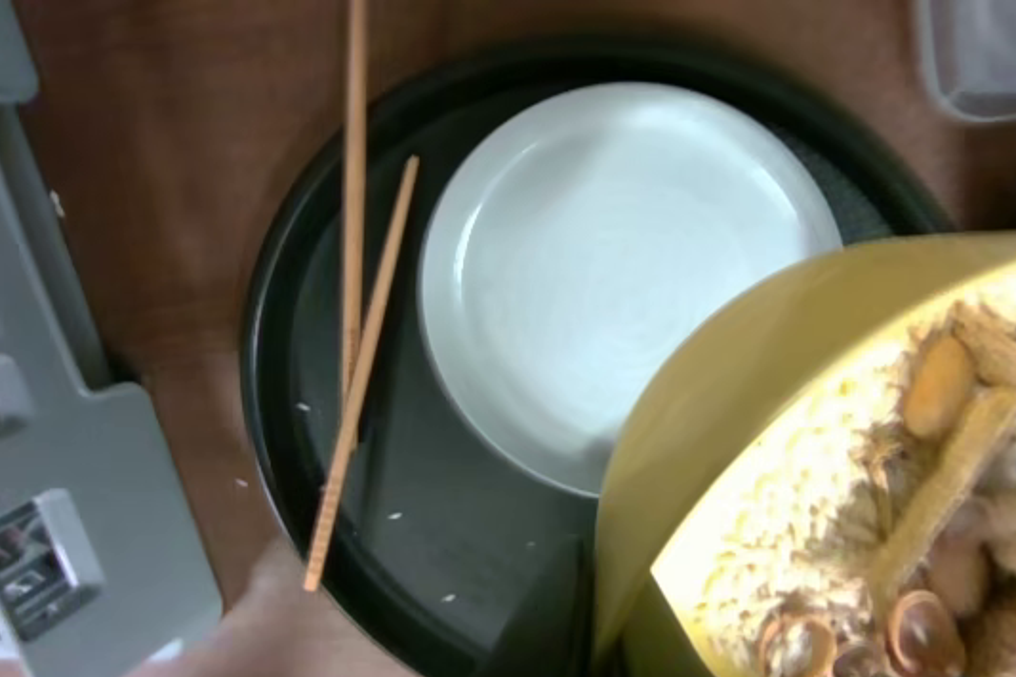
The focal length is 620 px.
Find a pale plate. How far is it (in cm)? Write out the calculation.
Pixel: (629, 203)
Endpoints: (456, 403), (740, 113)
Span in pixels = √((740 − 456)² + (403 − 113)²) = 406 px
Actual span ≈ 18.5 cm
Depth = focal length × actual span / span in pixels = 620 × 18.5 / 406 = 28.3 cm
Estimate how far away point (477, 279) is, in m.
0.297
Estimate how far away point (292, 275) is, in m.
0.304
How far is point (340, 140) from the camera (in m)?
0.273
